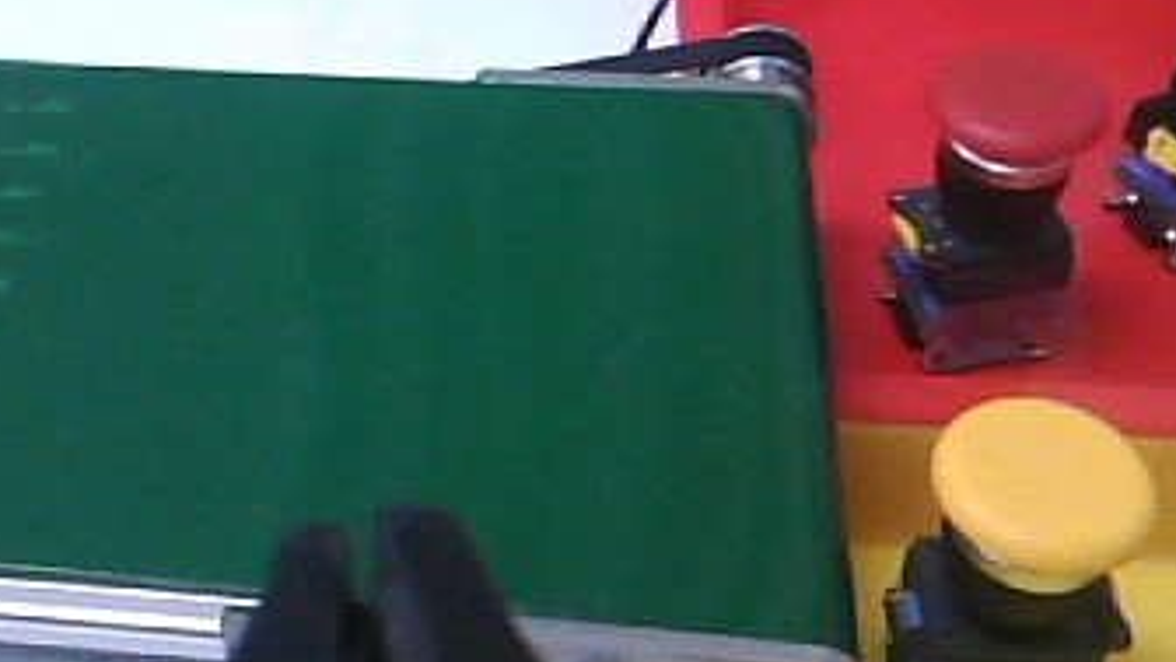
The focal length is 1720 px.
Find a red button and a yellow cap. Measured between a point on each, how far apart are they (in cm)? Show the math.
Red button: pixel (1013, 103), depth ≈ 38.8 cm
Yellow cap: pixel (1044, 488), depth ≈ 31.1 cm
Difference in the image plane ≈ 7.6 cm
Depth difference = 38.8 - 31.1 = 7.7 cm
Total distance = sqrt(difference in the image plane^2 + depth difference^2) = sqrt(7.6^2 + 7.7^2) = 10.8 cm
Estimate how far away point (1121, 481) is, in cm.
31.2
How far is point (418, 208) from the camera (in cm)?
38.4
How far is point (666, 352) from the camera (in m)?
0.350
